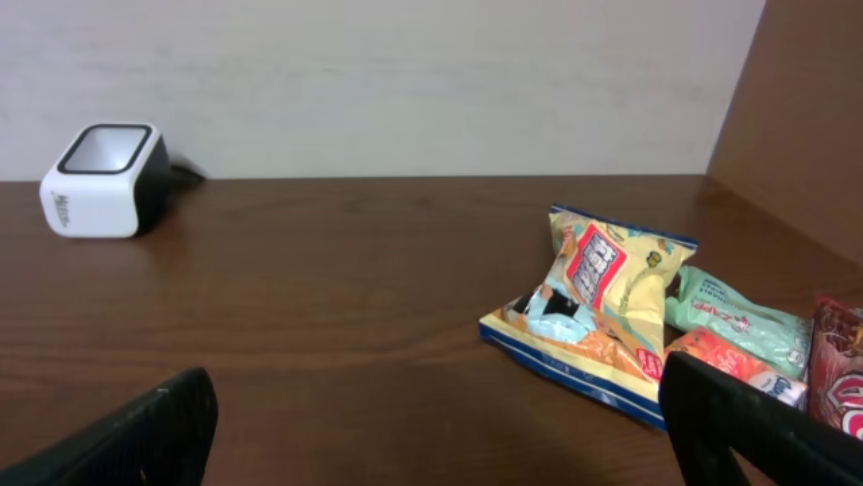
Tool tip moves 300 mm along its heading. Still short of the green packet @ (x=771, y=332) afterwards?
A: No
B: Yes
Answer: A
Determine how far the end effector tips are from the yellow chip bag @ (x=580, y=330).
A: 106 mm
B: 214 mm
C: 53 mm
D: 430 mm
Answer: B
You're trying to reach the green packet @ (x=771, y=332). Move left or right?
A: left
B: right
Answer: B
